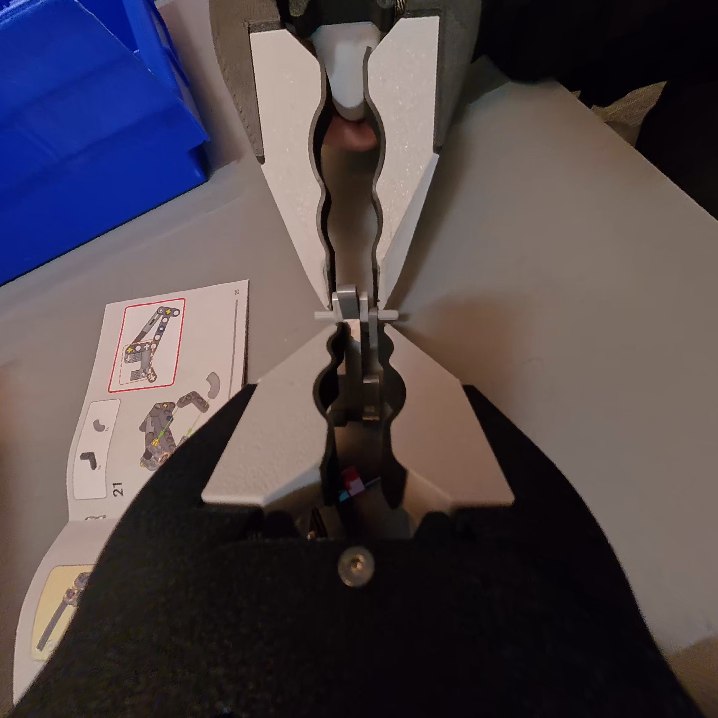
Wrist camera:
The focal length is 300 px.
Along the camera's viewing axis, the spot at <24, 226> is 19.6 cm out.
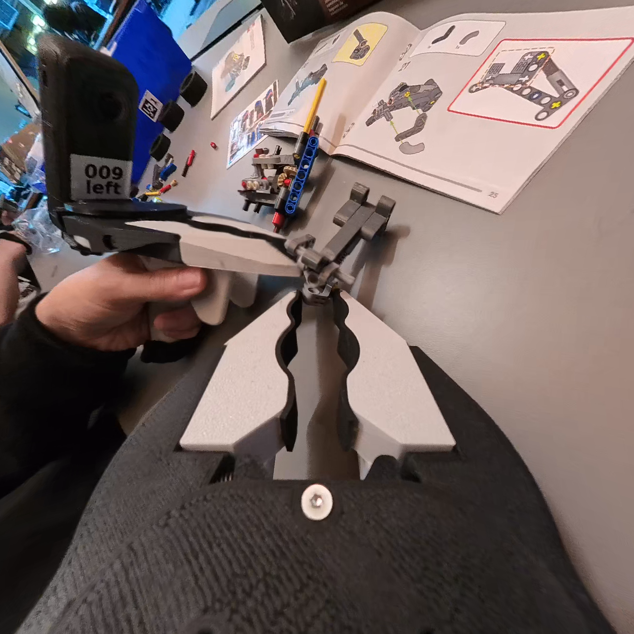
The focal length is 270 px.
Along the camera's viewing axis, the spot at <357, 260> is 16.3 cm out.
